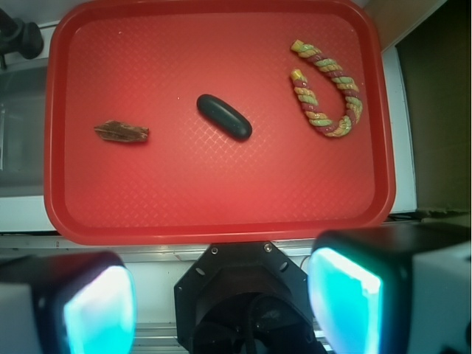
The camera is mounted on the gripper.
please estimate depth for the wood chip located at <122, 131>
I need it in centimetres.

27.6 centimetres

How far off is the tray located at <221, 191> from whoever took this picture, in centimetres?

28.7 centimetres

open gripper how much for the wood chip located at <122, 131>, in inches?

0.9 inches

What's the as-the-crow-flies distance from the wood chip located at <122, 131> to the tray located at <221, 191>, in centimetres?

13.3 centimetres

